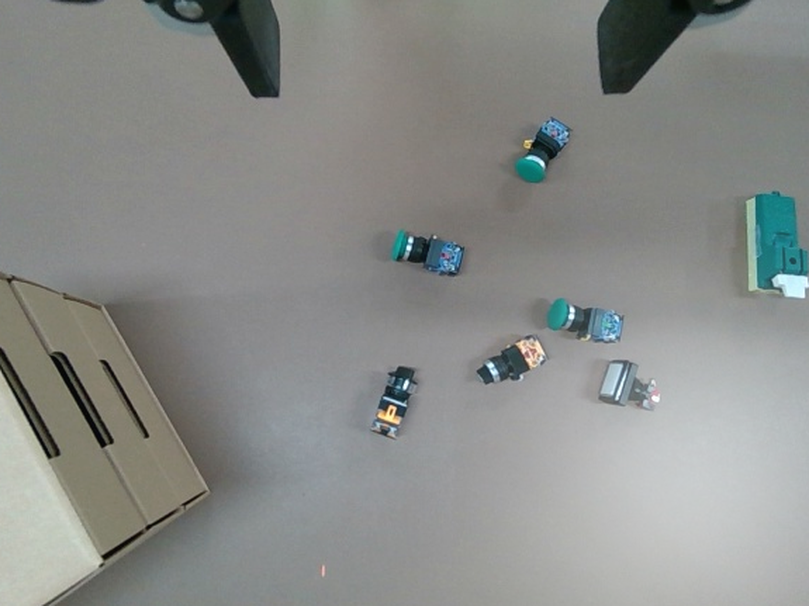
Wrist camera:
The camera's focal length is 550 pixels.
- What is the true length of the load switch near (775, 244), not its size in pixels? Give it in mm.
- Approx. 124 millimeters.
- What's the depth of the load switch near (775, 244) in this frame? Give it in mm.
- Approx. 641 millimeters.
